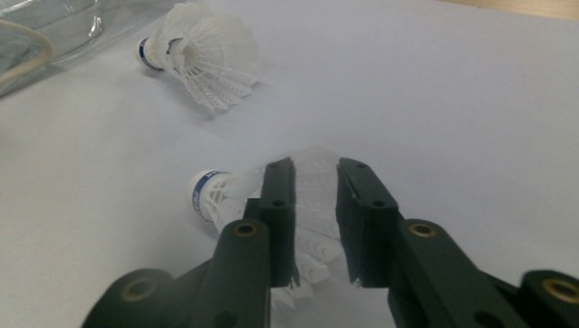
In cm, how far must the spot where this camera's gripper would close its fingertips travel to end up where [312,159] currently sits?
7.0

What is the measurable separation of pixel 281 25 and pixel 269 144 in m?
0.16

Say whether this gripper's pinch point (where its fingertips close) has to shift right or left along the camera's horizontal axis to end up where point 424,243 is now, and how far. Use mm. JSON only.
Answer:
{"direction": "right", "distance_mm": 21}

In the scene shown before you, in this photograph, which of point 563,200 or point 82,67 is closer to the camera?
point 563,200

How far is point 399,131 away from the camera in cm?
19.1

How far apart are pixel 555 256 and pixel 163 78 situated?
0.28 metres

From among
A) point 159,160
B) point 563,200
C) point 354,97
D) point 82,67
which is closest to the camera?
point 563,200

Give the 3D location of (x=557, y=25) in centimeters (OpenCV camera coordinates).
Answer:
(23.0, -11.9, 25.2)

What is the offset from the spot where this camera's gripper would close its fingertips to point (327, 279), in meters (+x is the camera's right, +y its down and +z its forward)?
(0.009, 0.045, 0.025)

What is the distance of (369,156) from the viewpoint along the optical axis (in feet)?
0.59

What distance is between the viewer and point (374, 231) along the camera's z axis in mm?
75

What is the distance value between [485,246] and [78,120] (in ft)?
0.92

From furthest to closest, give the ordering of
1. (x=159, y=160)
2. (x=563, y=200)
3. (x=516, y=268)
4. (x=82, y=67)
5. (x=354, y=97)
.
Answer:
(x=82, y=67) > (x=354, y=97) > (x=159, y=160) > (x=563, y=200) > (x=516, y=268)

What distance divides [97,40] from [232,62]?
0.17 meters

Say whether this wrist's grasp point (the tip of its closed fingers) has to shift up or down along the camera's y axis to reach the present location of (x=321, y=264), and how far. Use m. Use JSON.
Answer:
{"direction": "down", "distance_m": 0.038}

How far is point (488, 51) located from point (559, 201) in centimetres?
14.2

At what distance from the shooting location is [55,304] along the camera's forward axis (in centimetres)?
14.1

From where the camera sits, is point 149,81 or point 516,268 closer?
point 516,268

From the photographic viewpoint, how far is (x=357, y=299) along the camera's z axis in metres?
0.13

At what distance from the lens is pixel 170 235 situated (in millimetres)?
158

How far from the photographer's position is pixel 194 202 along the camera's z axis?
0.532 ft

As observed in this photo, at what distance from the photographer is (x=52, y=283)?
0.15m

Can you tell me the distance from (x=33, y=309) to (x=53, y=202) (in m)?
0.06

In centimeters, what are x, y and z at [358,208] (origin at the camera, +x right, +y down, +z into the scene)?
(1.9, 1.2, 8.0)

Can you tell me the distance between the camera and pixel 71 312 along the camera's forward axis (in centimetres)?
13.8

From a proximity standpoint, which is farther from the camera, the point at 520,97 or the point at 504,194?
the point at 520,97

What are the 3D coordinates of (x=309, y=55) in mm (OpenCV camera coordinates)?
(18, -94, 255)
